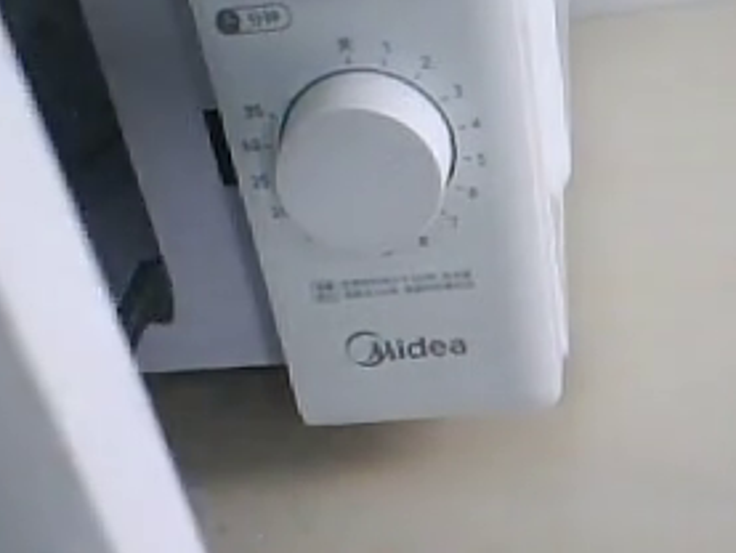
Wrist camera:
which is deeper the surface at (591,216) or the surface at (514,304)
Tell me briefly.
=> The surface at (591,216) is further.
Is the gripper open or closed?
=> Can't tell; no gripper is clearly visible.
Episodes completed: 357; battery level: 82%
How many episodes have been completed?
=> 357 episodes
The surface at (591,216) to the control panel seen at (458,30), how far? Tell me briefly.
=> Somewhere around 209 mm.
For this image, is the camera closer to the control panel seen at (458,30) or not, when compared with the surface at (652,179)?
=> Yes.
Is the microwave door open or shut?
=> It looks open.
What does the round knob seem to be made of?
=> The round knob seems to be made of white plastic.
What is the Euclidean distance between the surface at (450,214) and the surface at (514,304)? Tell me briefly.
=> They're about 35 mm apart.
